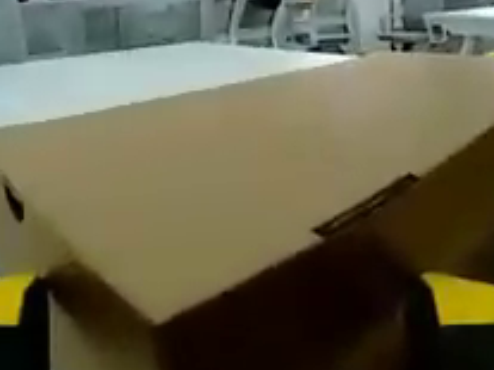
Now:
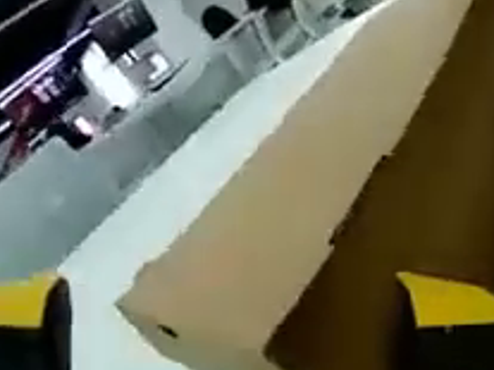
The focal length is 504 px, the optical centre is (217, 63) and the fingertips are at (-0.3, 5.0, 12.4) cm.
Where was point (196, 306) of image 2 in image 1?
[57, 197]
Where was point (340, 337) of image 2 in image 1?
[219, 359]
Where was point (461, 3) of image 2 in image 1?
out of view
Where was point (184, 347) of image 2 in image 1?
[16, 231]
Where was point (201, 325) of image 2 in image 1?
[56, 218]
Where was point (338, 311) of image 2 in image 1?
[240, 325]
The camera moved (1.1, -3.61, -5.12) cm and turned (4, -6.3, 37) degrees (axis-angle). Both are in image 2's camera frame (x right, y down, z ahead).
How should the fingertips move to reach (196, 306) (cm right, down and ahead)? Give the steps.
Match in image 1: (57, 197)
Lens distortion: large, but it has little effect on this depth
With the camera's turn undone = (57, 197) rotated by (-4, 6.3, -37) degrees = (233, 284)
Disparity in x = 233 − 196 = 37 px
Pixels from centre = 233 − 217 = 16 px
Depth = (focal length × move right − pixels from centre × move ahead) ÷ disparity = (504 × 1.1 − 16 × (-5.12)) ÷ 37 = (554.4 − (-81.92)) ÷ 37 = 636.32 ÷ 37 = 17.2 cm
Right of the camera ≈ -0.8 cm
Down from the camera ≈ 9.1 cm
From the fingertips = (right, down, depth) − fingertips = (-0.8, 9.1, 17.2) − (-0.3, 5.0, 12.4) = (-0.5, 4.1, 4.8) cm
If I closed now, would that point be between the fingertips? no
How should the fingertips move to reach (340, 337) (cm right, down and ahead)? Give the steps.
Match in image 1: (219, 359)
Lens distortion: large, but it has little effect on this depth
With the camera's turn undone = (219, 359) rotated by (-4, 6.3, -37) degrees = (475, 331)
Disparity in x = 475 − 340 = 135 px
Pixels from centre = 475 − 217 = 258 px
Depth = (focal length × move right − pixels from centre × move ahead) ÷ disparity = (504 × 1.1 − 258 × (-5.12)) ÷ 135 = (554.4 − (-1320.96)) ÷ 135 = 1875.36 ÷ 135 = 13.9 cm
Right of the camera ≈ 3.9 cm
Down from the camera ≈ 8.7 cm
From the fingertips = (right, down, depth) − fingertips = (3.9, 8.7, 13.9) − (-0.3, 5.0, 12.4) = (4.2, 3.7, 1.5) cm
If I closed now, would that point be between the fingertips? no
